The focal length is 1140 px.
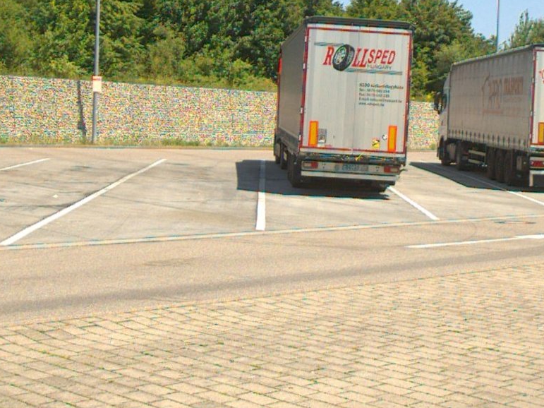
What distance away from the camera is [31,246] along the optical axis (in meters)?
15.6

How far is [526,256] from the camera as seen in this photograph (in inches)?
585

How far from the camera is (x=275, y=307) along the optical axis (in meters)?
9.22

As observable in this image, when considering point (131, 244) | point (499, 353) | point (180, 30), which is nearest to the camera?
point (499, 353)

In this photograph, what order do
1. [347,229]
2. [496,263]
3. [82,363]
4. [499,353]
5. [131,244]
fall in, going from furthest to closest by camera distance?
1. [347,229]
2. [131,244]
3. [496,263]
4. [499,353]
5. [82,363]

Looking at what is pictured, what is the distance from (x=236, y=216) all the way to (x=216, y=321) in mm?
12507

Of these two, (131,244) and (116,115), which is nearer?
(131,244)

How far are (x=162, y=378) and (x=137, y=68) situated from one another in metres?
47.3

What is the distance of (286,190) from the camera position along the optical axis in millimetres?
27941

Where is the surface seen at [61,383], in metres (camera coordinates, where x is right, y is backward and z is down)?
(-1.20, -6.52, 0.97)

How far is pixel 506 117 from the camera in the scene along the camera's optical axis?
115 ft

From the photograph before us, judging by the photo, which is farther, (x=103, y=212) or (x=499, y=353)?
(x=103, y=212)

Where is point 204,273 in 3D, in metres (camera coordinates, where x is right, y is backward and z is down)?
(-0.73, -12.54, 0.72)

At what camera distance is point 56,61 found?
4991 cm

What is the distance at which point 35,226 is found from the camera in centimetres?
1784

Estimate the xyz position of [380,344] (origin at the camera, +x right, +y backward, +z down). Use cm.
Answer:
(75, -786, 91)

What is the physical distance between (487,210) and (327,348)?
18.0 meters

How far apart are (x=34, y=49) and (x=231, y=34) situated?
13.2m

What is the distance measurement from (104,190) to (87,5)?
2760cm

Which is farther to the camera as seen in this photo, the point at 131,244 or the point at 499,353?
the point at 131,244

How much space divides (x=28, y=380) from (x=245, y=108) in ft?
161

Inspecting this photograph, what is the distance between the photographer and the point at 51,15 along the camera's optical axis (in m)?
51.2

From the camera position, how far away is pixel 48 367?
22.3ft
